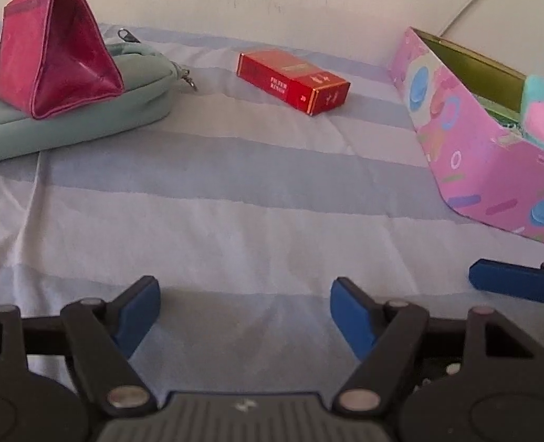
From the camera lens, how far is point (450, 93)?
0.281m

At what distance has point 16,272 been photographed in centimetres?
14.5

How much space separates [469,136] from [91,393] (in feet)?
0.871

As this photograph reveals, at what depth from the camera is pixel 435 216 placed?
250mm

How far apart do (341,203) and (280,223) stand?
4.6 centimetres

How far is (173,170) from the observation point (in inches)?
8.67

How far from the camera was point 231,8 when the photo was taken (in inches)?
15.95

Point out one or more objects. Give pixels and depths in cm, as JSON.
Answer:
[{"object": "flat mint-green bag", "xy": [18, 117], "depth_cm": 17.6}, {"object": "blue-and-white striped sheet", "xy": [201, 212], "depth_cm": 20.2}, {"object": "magenta triangular pouch", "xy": [56, 59], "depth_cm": 15.5}, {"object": "red carton", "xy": [293, 81], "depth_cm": 30.2}]

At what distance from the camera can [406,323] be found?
92 mm

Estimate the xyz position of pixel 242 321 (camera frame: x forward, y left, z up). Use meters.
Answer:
(0.163, 0.012, -0.042)

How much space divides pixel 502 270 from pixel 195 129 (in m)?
0.211

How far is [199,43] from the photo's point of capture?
38.0cm

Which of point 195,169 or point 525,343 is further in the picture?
point 195,169

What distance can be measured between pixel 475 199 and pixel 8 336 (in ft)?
0.884

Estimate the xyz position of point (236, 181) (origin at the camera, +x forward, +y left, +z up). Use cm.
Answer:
(22.6, 2.0, 2.3)

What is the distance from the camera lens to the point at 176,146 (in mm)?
238

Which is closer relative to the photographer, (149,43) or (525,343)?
(525,343)

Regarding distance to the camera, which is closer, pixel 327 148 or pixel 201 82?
pixel 327 148
